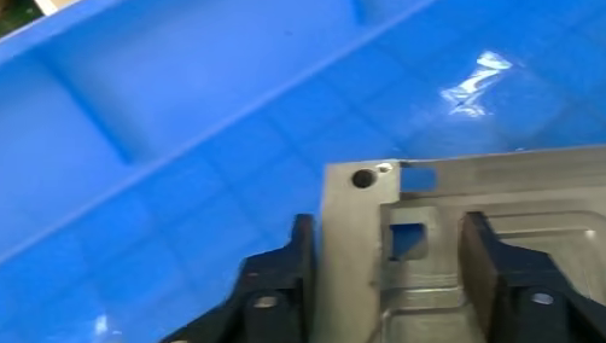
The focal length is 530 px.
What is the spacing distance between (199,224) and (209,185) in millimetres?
24

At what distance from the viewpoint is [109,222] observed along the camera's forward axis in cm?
28.6

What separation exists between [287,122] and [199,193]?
0.062 meters

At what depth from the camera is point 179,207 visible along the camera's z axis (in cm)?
27.9

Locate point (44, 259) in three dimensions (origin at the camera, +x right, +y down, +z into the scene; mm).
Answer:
(-134, 46, 283)

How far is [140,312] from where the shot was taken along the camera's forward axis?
24.2 cm

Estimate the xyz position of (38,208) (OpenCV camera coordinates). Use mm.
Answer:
(-138, 20, 287)

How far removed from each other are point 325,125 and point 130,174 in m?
0.110

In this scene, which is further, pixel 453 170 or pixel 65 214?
pixel 65 214

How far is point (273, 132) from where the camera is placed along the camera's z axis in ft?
0.964

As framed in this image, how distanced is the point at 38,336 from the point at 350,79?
0.206m

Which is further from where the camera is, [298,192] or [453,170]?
[298,192]

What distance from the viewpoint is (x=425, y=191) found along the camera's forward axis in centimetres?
20.6

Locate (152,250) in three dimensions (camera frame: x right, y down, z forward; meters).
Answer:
(-0.073, 0.039, 0.264)

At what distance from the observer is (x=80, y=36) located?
246mm

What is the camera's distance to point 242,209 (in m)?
0.264

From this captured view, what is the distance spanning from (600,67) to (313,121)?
15.1cm

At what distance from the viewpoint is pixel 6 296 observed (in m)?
0.274

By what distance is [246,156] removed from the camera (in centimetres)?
28.8

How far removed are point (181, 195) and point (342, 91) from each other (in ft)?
0.343
